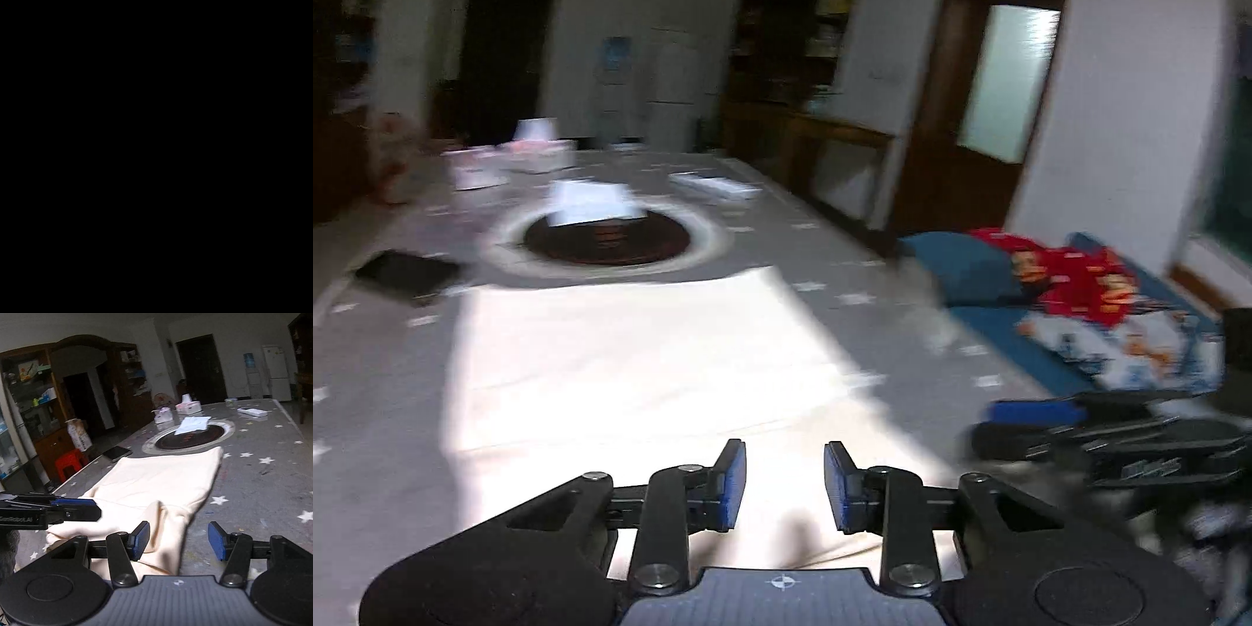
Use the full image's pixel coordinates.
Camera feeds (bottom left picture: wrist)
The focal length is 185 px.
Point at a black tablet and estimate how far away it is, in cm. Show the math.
Pixel: (116, 453)
Opposite edges: (106, 458), (126, 448)
Apparent span = √((126 − 106)² + (458 − 448)²) = 22 px
Real span ≈ 7.7 cm
Depth = focal length × real span / apparent span = 185 × 7.7 / 22 = 64.8 cm
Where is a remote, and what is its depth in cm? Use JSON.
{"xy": [252, 411], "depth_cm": 64.2}
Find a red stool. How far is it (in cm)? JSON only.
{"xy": [72, 462], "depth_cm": 186.2}
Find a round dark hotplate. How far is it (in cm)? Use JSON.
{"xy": [191, 435], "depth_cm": 60.4}
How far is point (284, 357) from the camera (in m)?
3.059
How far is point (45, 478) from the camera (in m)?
1.715
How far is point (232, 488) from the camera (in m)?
0.292
